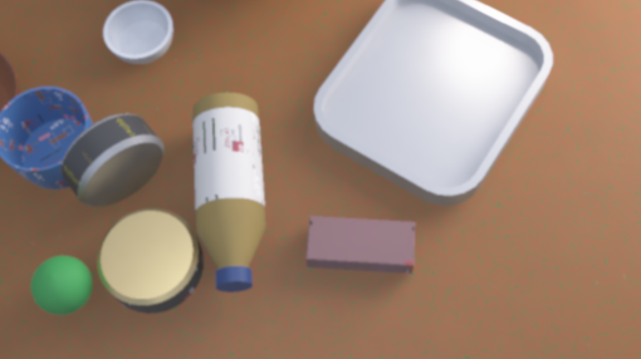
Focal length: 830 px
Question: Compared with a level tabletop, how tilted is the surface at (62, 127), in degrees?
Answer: 0°

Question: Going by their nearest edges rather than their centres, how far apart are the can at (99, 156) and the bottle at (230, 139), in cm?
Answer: 2.6 centimetres

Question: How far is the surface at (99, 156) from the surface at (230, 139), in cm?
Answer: 10.8 centimetres

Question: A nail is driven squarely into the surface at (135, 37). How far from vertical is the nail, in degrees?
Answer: 0°

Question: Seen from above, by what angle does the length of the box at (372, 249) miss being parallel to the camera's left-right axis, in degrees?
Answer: 4°

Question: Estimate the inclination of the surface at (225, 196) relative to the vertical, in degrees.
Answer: 89°

